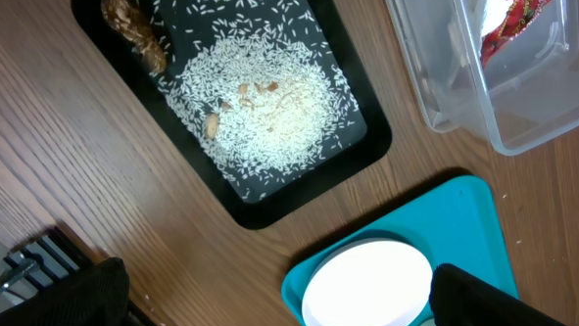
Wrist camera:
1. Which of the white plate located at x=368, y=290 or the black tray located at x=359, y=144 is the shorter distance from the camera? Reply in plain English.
Of the two, the white plate located at x=368, y=290 and the black tray located at x=359, y=144, the one nearest the camera is the black tray.
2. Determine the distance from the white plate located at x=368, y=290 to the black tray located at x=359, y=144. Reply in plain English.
A straight line from the white plate located at x=368, y=290 to the black tray located at x=359, y=144 would be 223 mm long.
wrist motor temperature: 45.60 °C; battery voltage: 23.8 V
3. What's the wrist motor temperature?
The wrist motor temperature is 45.60 °C.
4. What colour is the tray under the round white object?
It's turquoise.
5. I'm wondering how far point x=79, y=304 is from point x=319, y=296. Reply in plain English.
The Euclidean distance from point x=319, y=296 to point x=79, y=304 measures 401 mm.
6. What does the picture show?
A wooden surface seen from above, with a black tray of scattered white grains, a clear plastic container holding a red packet, and a turquoise tray with a round white object on it.
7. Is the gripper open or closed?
It's open.
